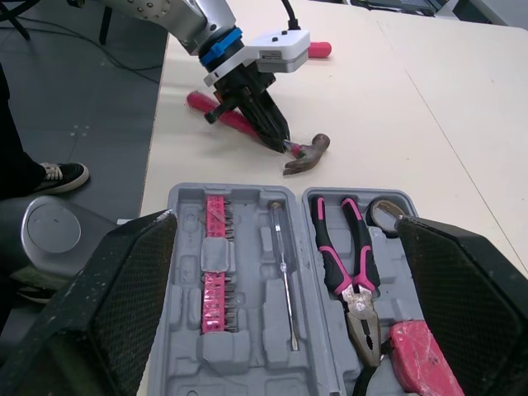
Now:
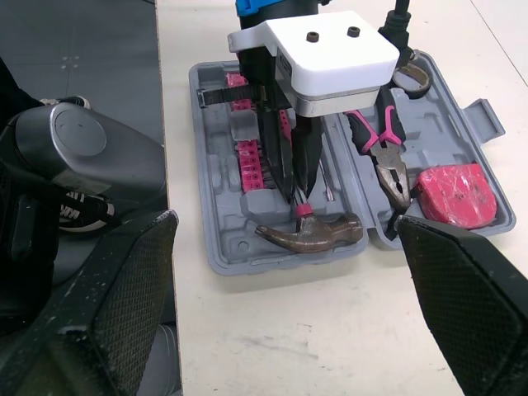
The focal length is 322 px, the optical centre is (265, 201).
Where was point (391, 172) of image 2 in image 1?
[362, 322]
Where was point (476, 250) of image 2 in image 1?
on the gripper
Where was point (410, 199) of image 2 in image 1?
[380, 356]
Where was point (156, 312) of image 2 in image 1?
on the gripper
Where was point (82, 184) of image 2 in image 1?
[44, 280]
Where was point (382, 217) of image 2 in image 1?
[349, 375]
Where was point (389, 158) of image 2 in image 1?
[361, 306]
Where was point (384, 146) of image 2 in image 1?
[357, 291]
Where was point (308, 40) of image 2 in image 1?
moved
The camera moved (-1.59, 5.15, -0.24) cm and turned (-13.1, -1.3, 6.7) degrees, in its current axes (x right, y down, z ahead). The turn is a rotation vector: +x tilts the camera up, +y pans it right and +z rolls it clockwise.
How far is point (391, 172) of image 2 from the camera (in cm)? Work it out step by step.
Match in image 1: (362, 322)
Lens distortion: small
With the camera's turn undone = (362, 322) rotated by (13.1, 1.3, -6.7) degrees = (373, 232)
Shift in y = 232 - 172 = 60 px
Pixels from centre = 232 - 201 = 31 px
Depth = (focal length × move down - pixels from centre × move ahead) / shift = (322 × 5.15 - 31 × (-0.24)) / 60 = (1658.3 - (-7.44)) / 60 = 1665.74 / 60 = 27.8 cm
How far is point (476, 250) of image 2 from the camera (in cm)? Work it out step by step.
Match in image 1: it moves with the camera, so can't triangulate
Estimated depth ≈ 6.9 cm
